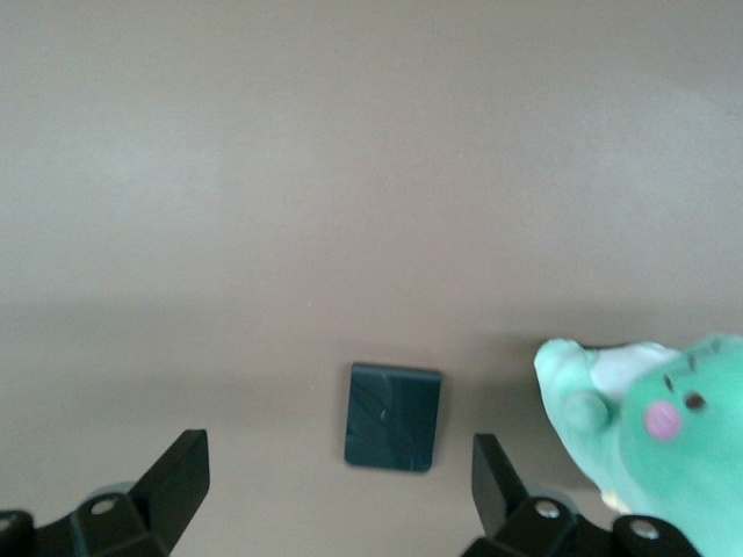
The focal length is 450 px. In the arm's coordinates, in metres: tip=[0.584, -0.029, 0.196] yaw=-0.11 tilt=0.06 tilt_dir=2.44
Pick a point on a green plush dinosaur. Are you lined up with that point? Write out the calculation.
Green plush dinosaur: pixel (646, 417)
Where the gripper would land: (370, 333)
Offset right in the image ≈ 0.145 m
Offset up in the image ≈ -0.015 m
Image right, in the arm's axes = (cos(yaw), sin(yaw)) = (cos(-0.11), sin(-0.11)) = (0.994, -0.110)
Image up, in the arm's axes = (-sin(yaw), cos(yaw)) = (0.110, 0.994)
Move = offset right · image right + offset up · image up = 0.145 · (0.994, -0.110) + (-0.015) · (0.110, 0.994) = (0.142, -0.031) m
Goal = tip + move = (0.584, -0.029) + (0.142, -0.031) = (0.726, -0.060) m
Distance to move = √(0.142² + (-0.031)²) = 0.145 m
Lined up (within 0.02 m)? 0.145 ≥ 0.02, so no
